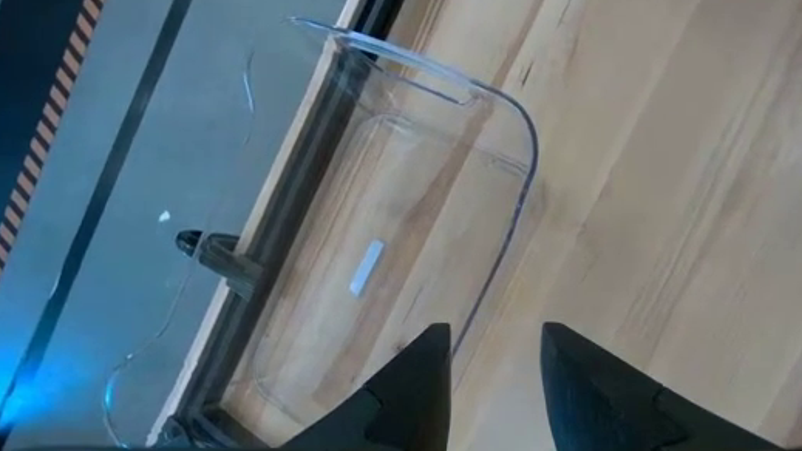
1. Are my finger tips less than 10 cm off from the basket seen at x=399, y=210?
No
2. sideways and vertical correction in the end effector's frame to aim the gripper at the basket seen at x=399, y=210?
Left 5.0 cm / down 3.0 cm
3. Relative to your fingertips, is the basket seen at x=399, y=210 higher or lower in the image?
Higher
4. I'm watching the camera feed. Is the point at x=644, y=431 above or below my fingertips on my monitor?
Below
